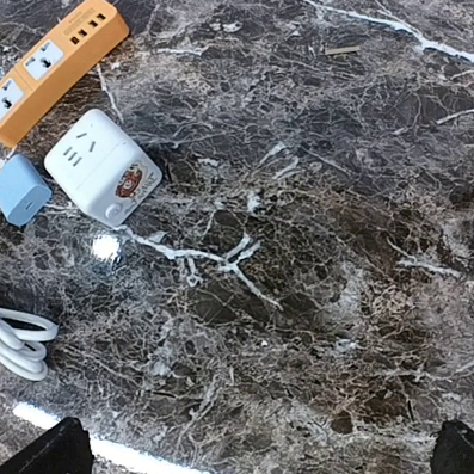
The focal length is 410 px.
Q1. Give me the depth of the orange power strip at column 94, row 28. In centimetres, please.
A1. 30.6

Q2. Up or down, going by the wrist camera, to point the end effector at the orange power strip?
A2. up

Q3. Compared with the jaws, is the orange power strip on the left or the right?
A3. left

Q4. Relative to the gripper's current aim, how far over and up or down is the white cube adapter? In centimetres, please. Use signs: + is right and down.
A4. -10.9, -2.5

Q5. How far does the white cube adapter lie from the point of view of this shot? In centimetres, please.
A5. 25.0

